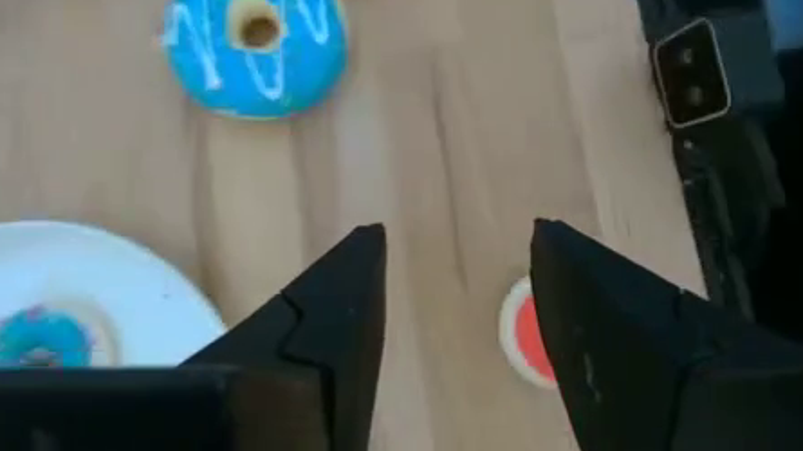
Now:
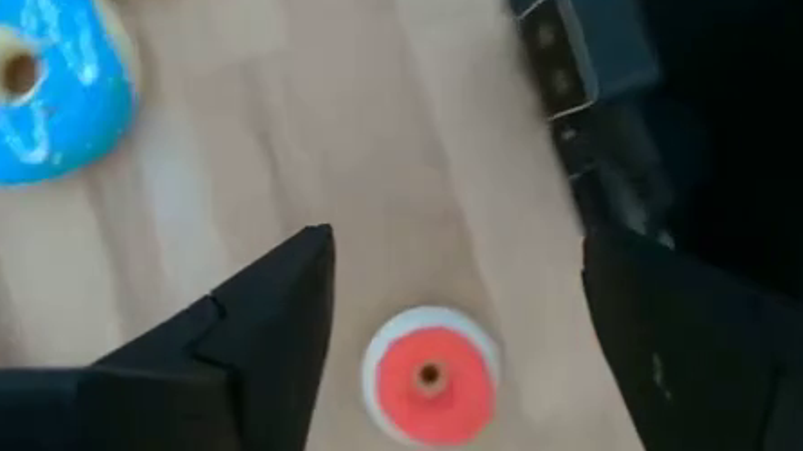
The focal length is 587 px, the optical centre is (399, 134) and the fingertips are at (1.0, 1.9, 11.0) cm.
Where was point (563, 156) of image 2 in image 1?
[679, 164]
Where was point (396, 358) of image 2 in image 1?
[528, 309]
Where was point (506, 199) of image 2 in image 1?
[629, 193]
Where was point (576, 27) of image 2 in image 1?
[717, 50]
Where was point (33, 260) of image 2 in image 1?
[240, 181]
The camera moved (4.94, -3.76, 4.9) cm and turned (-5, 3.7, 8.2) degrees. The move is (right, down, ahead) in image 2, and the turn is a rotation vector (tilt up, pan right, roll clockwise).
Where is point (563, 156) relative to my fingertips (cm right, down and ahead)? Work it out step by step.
Same point in image 1: (679, 164)
Lens distortion: small
Corrected for the turn = (679, 164) rotated by (5, -3.7, -8.2) degrees = (632, 76)
Disparity in y = 76 - 156 = -80 px
Pixels from centre = 76 - 134 = -58 px
Depth = (focal length × move down - pixels from centre × move ahead) / disparity = (587 × (-3.76) - (-58) × 4.9) / (-80) = (-2207.12 - (-284.2)) / (-80) = -1922.92 / (-80) = 24.0 cm
Right of the camera = (x - centre x) × depth / focal length = (563 - 399) × 24.0 / 587 = 6.7 cm
Down from the camera = (y - centre y) × depth / focal length = (156 - 134) × 24.0 / 587 = 0.9 cm
Offset = (right, down, depth) - fingertips = (6.7, 0.9, 24.0) - (1.0, 1.9, 11.0) = (5.7, -1.0, 13.0) cm
If I closed now, would that point be between the fingertips? no
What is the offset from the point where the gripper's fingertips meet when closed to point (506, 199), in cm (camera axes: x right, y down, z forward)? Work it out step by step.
Same point in image 1: (629, 193)
Lens distortion: small
Corrected for the turn = (629, 193) rotated by (5, -3.7, -8.2) degrees = (588, 111)
Disparity in y = 111 - 199 = -88 px
Pixels from centre = 111 - 134 = -23 px
Depth = (focal length × move down - pixels from centre × move ahead) / disparity = (587 × (-3.76) - (-23) × 4.9) / (-88) = (-2207.12 - (-112.7)) / (-88) = -2094.42 / (-88) = 23.8 cm
Right of the camera = (x - centre x) × depth / focal length = (506 - 399) × 23.8 / 587 = 4.3 cm
Down from the camera = (y - centre y) × depth / focal length = (199 - 134) × 23.8 / 587 = 2.6 cm
Offset = (right, down, depth) - fingertips = (4.3, 2.6, 23.8) - (1.0, 1.9, 11.0) = (3.3, 0.7, 12.8) cm
If I closed now, would that point be between the fingertips? no
